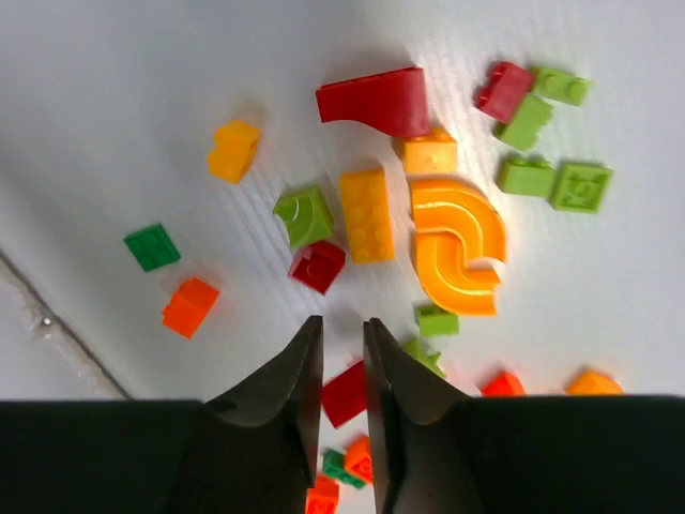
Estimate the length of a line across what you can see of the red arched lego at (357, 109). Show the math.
Real size ≈ 3.1 cm
Endpoints: (321, 115), (426, 99)
Size in the image = √((426 − 321)² + (115 − 99)²) = 106 px
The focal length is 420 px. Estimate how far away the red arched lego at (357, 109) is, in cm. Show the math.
Distance = focal length × real size ÷ size in the image = 420 × 3.1 ÷ 106 = 12.3 cm
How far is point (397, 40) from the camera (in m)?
0.13
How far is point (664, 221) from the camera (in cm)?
15.2
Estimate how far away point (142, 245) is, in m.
0.16
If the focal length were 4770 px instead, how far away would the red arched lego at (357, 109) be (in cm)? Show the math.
Distance = focal length × real size ÷ size in the image = 4770 × 3.1 ÷ 106 = 139.5 cm
